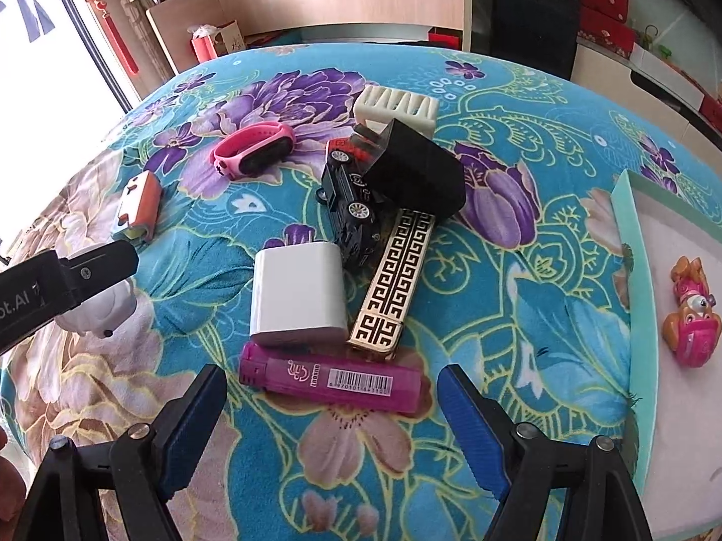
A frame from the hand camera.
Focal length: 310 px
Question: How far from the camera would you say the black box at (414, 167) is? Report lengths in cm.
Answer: 13.7 centimetres

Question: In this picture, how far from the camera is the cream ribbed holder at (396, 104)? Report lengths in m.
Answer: 0.161 metres

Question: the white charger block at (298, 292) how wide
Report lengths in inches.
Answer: 1.6 inches

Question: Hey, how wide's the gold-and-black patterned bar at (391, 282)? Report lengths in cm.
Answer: 2.0 centimetres

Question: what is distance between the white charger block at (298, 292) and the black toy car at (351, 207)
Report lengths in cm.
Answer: 4.6 centimetres

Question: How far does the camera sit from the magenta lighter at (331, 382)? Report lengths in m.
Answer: 0.124 metres

